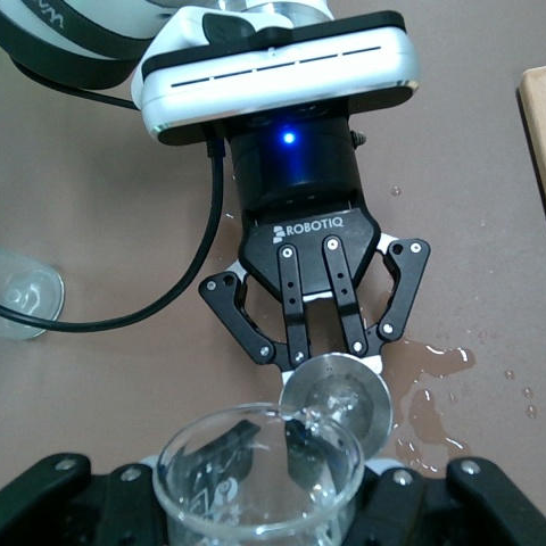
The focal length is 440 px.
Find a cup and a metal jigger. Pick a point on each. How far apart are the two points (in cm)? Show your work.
Cup: pixel (261, 474), depth ~ 12.3 cm
Metal jigger: pixel (333, 383), depth ~ 20.3 cm
Offset across the image ~ 2.6 cm
Depth offset = 20.3 - 12.3 = 8.0 cm
Distance = sqrt(offset across the image**2 + depth offset**2) = sqrt(2.6**2 + 8.0**2) = 8.4 cm
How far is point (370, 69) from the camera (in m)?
0.177
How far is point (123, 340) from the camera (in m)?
0.371
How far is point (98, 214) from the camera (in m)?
0.409
